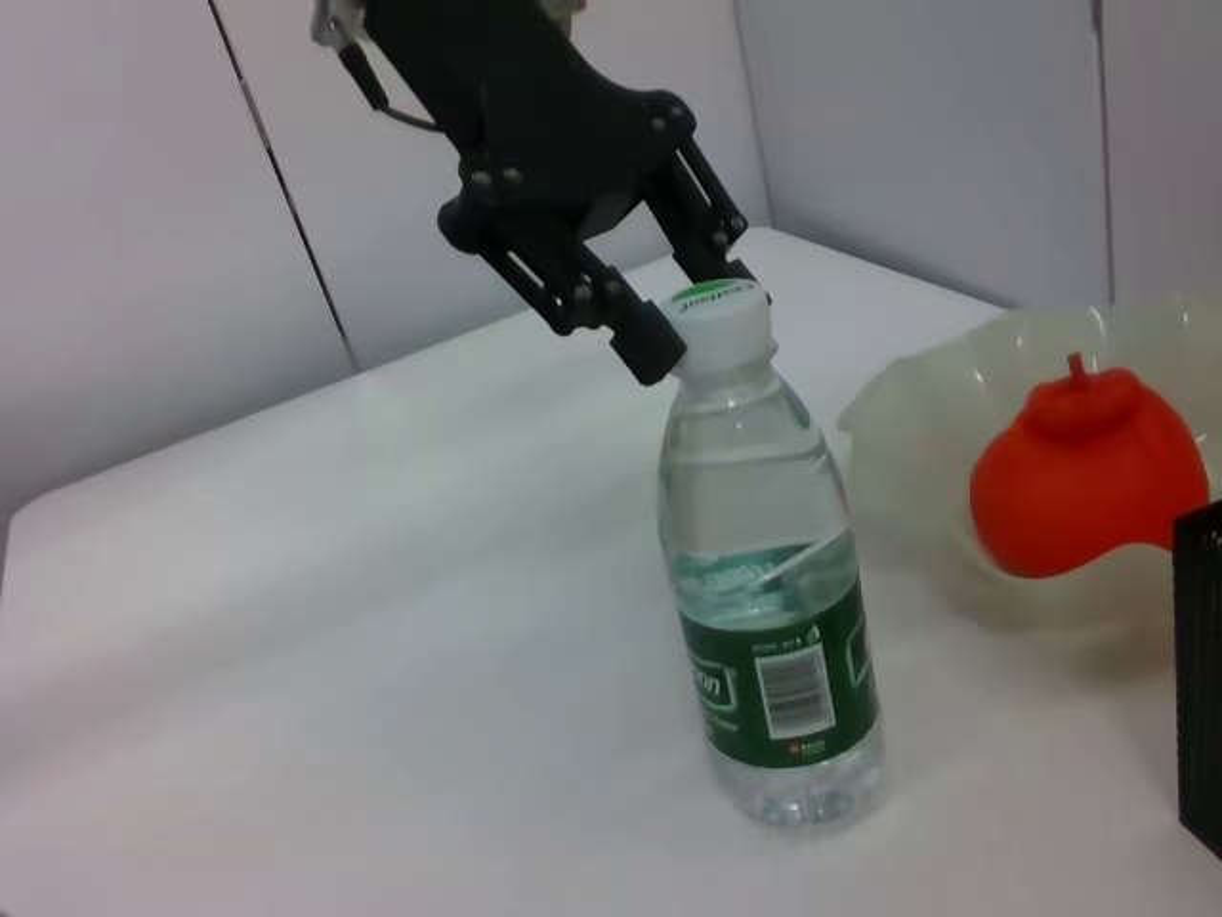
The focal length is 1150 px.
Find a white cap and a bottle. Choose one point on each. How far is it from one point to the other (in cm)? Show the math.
White cap: pixel (718, 316), depth ≈ 33.3 cm
Bottle: pixel (753, 507), depth ≈ 34.5 cm
Difference across the image ≈ 5.7 cm
Depth difference = 34.5 - 33.3 = 1.2 cm
Total distance = sqrt(difference across the image^2 + depth difference^2) = sqrt(5.7^2 + 1.2^2) = 5.8 cm
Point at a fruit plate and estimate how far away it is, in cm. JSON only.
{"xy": [923, 419], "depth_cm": 53.0}
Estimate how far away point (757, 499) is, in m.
0.344
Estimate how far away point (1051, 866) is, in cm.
35.2
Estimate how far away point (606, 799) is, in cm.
42.1
